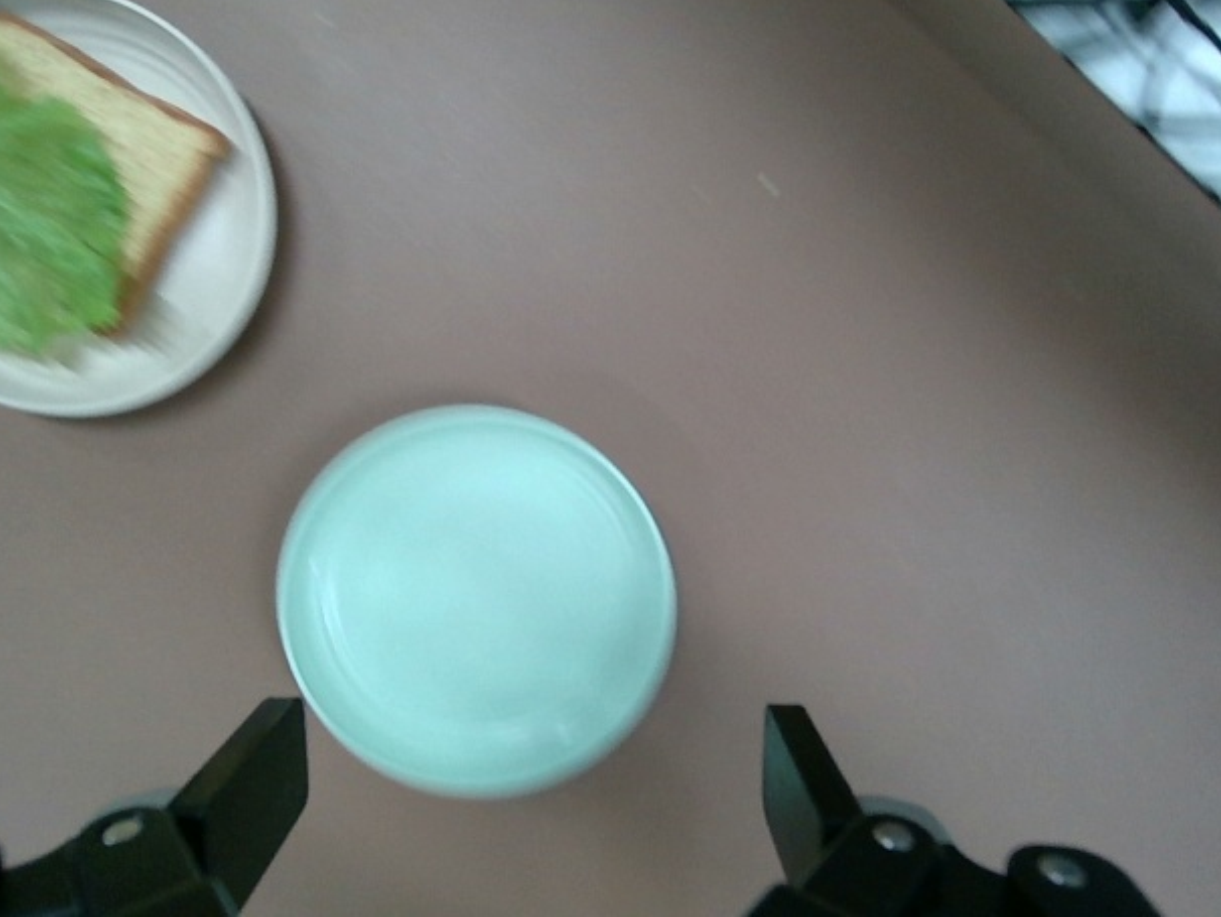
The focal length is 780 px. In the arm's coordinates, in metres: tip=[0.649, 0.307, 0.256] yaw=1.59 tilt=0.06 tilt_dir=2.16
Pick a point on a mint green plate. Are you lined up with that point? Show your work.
Mint green plate: at (478, 605)
Going straight down, the gripper lands at: (545, 511)
Gap right in the picture ≈ -0.037 m
Gap up in the picture ≈ -0.050 m
Picture right, in the arm's axes = (cos(yaw), sin(yaw)) = (cos(1.59), sin(1.59)) = (-0.019, 1.000)
Picture up, in the arm's axes = (-sin(yaw), cos(yaw)) = (-1.000, -0.019)
Move = gap right * picture right + gap up * picture up = -0.037 * (-0.019, 1.000) + (-0.050) * (-1.000, -0.019) = (0.051, -0.036) m
Target = tip + move = (0.649, 0.307) + (0.051, -0.036) = (0.700, 0.271) m
Distance to move = sqrt(0.051^2 + (-0.036)^2) = 0.062 m
Lined up (within 0.02 m)? 0.062 >= 0.02, so no
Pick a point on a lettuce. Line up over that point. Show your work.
Lettuce: at (35, 200)
Going straight down, the gripper lands at: (545, 511)
Gap right in the picture ≈ -0.225 m
Gap up in the picture ≈ 0.151 m
Picture right, in the arm's axes = (cos(yaw), sin(yaw)) = (cos(1.59), sin(1.59)) = (-0.019, 1.000)
Picture up, in the arm's axes = (-sin(yaw), cos(yaw)) = (-1.000, -0.019)
Move = gap right * picture right + gap up * picture up = -0.225 * (-0.019, 1.000) + 0.151 * (-1.000, -0.019) = (-0.147, -0.228) m
Target = tip + move = (0.649, 0.307) + (-0.147, -0.228) = (0.502, 0.079) m
Distance to move = sqrt((-0.147)^2 + (-0.228)^2) = 0.271 m
Lined up before the move (within 0.02 m)? 0.271 >= 0.02, so no
